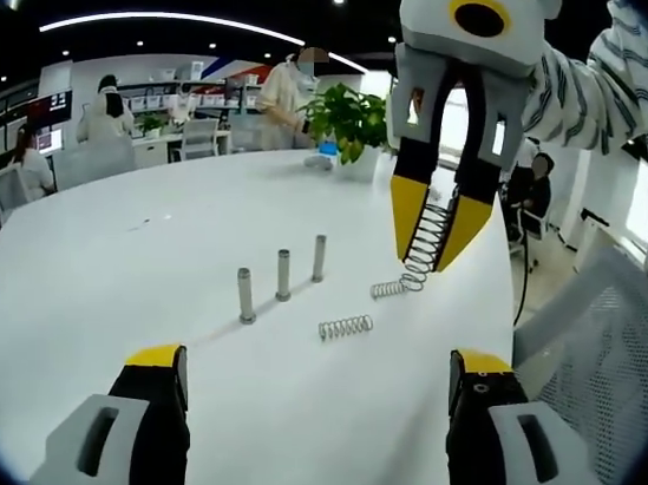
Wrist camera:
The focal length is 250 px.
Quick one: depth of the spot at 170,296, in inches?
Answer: 9.4 inches
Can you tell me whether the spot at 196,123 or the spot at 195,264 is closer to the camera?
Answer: the spot at 195,264
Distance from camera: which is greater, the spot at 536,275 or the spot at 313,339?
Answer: the spot at 536,275
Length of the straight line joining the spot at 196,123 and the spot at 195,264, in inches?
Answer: 118.3 inches
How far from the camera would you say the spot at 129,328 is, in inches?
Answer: 7.2 inches
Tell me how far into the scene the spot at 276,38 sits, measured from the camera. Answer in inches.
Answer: 158.8 inches
